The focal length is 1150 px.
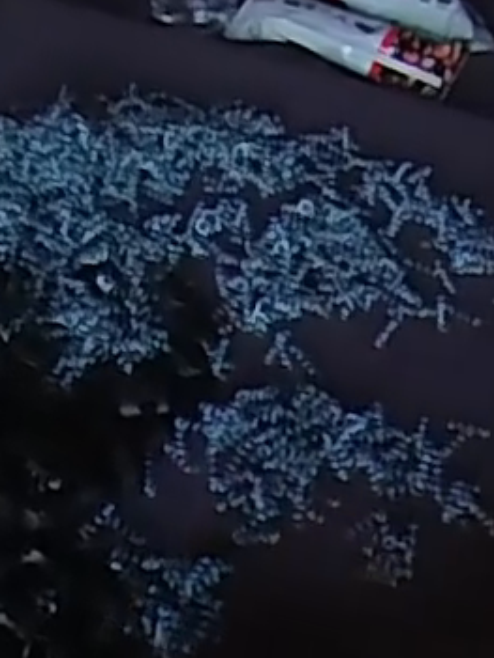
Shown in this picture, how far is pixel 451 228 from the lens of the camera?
0.598 m

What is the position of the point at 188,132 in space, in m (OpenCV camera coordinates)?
(-0.033, -0.110, 0.641)

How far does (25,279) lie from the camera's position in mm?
571

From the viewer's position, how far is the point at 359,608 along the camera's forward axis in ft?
1.465

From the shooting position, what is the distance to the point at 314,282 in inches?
22.47

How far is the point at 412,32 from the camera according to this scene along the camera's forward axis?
2.283 feet

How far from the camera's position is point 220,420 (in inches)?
19.99

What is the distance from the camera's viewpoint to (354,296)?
0.565 meters

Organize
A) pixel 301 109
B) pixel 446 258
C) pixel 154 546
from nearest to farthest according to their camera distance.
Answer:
pixel 154 546 < pixel 446 258 < pixel 301 109

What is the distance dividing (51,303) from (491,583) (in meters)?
0.242

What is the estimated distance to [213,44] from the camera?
0.728 metres

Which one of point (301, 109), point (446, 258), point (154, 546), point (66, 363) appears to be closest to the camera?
point (154, 546)

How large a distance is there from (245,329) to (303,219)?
0.251 feet

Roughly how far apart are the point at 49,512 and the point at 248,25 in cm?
41.1

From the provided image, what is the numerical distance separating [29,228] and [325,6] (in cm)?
26.1

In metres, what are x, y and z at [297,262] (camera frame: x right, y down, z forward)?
(0.025, -0.034, 0.578)

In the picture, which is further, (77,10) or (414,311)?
(77,10)

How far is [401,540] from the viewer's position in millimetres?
471

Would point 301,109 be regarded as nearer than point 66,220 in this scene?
No

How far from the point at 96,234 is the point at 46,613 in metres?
0.218

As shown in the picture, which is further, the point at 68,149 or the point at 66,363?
the point at 68,149

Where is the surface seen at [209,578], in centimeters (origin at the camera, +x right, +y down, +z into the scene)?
(-1.5, 9.6, 45.5)

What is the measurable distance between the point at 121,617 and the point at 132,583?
1.5 centimetres
